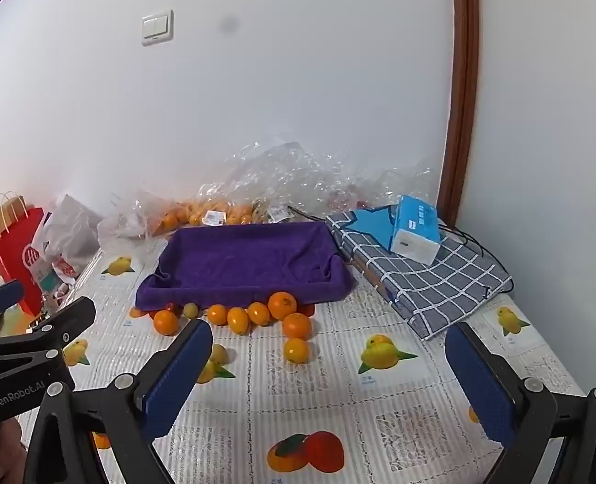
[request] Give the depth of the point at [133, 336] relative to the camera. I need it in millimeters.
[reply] approx. 381 mm
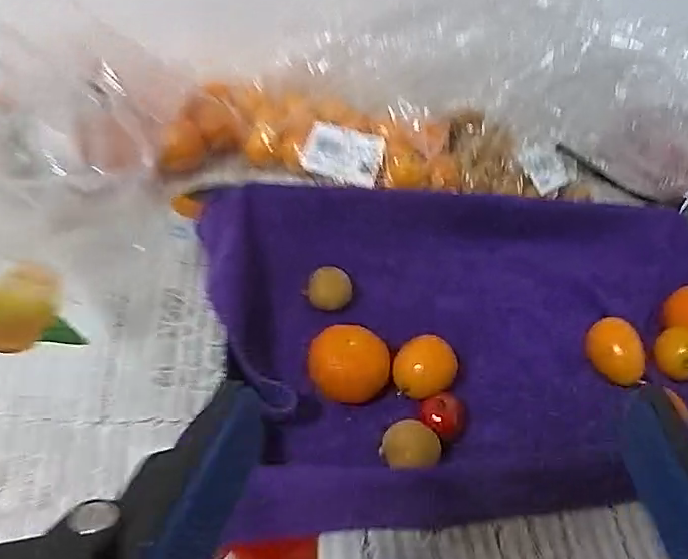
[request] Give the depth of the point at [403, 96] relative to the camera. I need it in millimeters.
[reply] approx. 469 mm
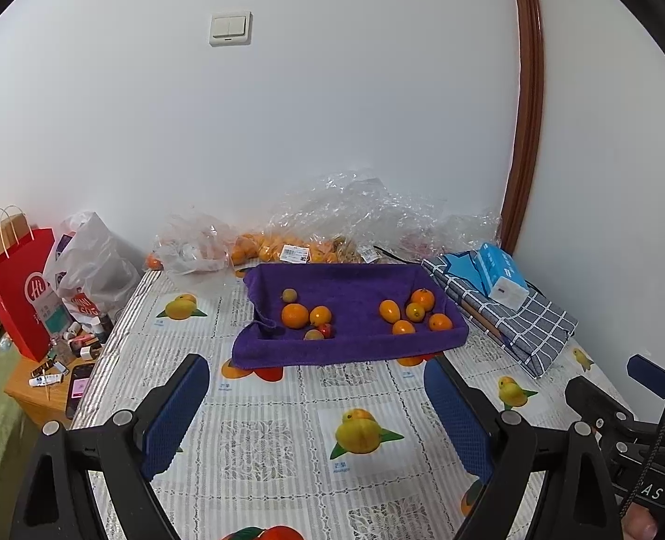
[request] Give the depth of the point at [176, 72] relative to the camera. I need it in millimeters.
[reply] approx. 445 mm
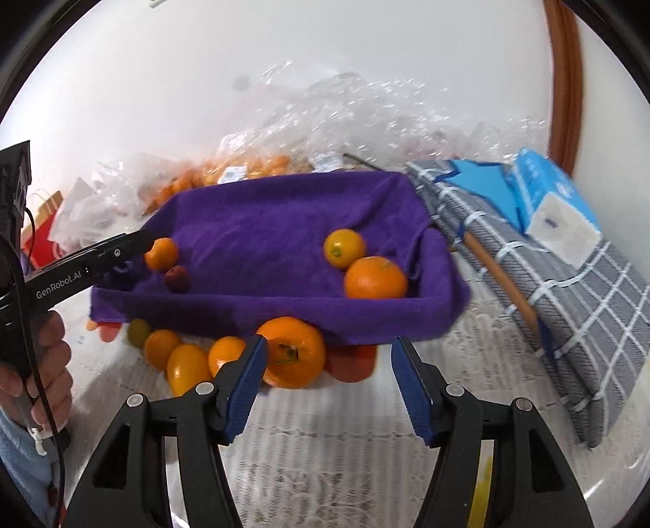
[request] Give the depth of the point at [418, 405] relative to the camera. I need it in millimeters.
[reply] approx. 75 mm
